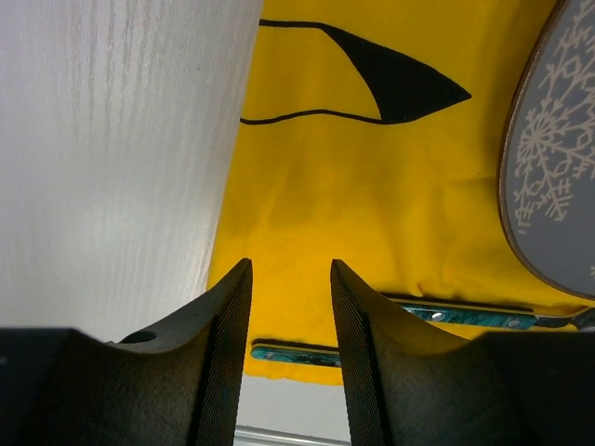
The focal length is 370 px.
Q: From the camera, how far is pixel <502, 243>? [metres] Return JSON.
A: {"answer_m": 0.177}
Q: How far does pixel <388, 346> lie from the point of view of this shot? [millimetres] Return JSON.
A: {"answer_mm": 69}
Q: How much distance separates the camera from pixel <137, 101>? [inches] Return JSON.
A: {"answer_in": 5.3}
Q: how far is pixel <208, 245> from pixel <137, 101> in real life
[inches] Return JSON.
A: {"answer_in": 2.9}
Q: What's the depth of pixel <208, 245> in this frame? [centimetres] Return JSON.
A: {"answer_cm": 18.0}
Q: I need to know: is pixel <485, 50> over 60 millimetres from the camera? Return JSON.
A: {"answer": true}
